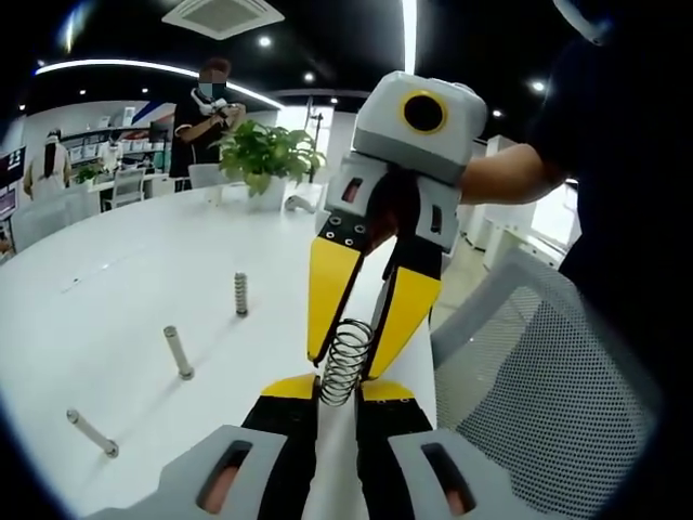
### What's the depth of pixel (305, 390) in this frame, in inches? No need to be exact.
It's roughly 3 inches from the lens.

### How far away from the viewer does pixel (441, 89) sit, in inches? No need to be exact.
4 inches, roughly.

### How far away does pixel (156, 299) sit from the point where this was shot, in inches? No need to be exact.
9 inches.

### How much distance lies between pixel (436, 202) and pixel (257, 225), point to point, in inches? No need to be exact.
Around 22 inches, point to point.

